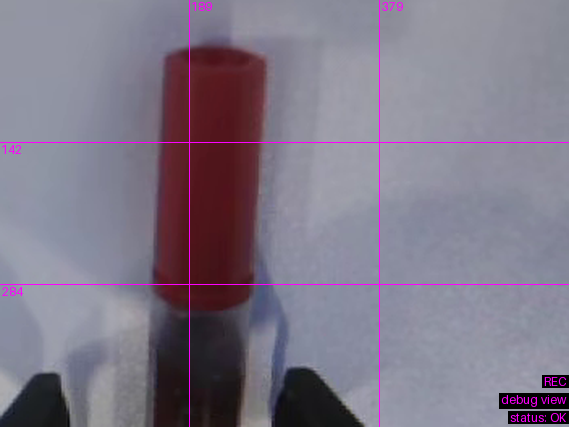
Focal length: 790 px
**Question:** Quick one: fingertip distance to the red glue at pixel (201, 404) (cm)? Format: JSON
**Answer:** {"result_cm": 1.2}

